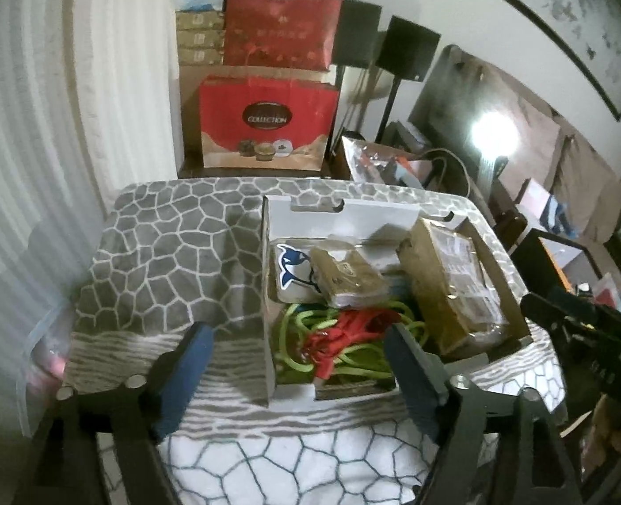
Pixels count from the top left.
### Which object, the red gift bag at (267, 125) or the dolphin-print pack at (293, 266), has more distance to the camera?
red gift bag

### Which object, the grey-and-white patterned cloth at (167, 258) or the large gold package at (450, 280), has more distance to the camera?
grey-and-white patterned cloth

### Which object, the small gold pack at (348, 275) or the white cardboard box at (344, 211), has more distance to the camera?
white cardboard box

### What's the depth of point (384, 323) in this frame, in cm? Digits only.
21

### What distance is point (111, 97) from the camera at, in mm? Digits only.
258

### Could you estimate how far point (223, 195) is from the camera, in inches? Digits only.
13

